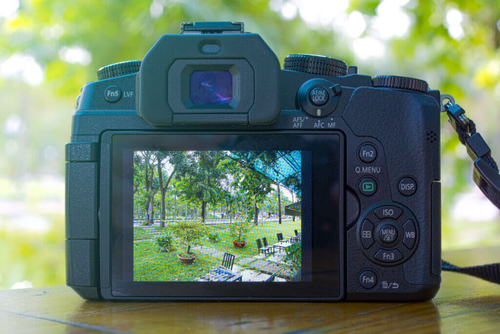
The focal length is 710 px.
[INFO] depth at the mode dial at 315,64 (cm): 25.5
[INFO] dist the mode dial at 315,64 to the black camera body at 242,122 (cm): 3.5
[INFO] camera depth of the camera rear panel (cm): 24.9
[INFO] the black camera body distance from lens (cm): 24.4
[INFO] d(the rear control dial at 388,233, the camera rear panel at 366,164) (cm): 2.5
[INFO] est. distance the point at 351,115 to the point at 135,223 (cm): 8.5
